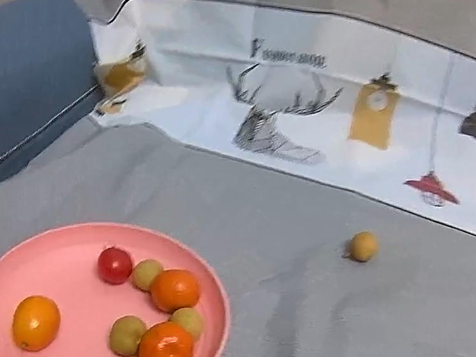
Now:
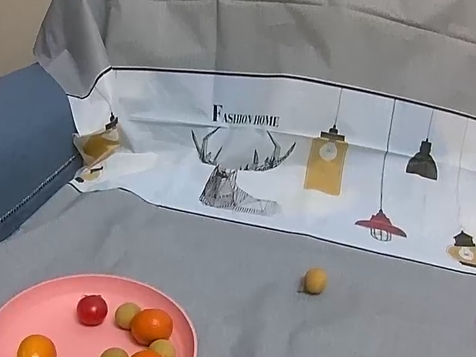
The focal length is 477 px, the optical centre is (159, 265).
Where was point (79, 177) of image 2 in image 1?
[98, 110]
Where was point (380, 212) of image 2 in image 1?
[431, 173]
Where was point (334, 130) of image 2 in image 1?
[385, 78]
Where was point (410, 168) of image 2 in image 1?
[463, 129]
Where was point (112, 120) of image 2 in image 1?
[138, 49]
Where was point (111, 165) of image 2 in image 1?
[135, 99]
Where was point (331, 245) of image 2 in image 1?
[379, 205]
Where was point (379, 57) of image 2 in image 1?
[439, 4]
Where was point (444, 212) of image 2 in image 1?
out of view
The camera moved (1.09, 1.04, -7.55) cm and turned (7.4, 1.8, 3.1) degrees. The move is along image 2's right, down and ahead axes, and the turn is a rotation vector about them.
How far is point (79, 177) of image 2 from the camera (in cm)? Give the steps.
Match in image 1: (98, 110)
Lens distortion: too large to triangulate
Estimated depth: about 73.5 cm
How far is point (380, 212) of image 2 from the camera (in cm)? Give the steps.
Match in image 1: (431, 173)
Lens distortion: too large to triangulate
Estimated depth: about 66.1 cm
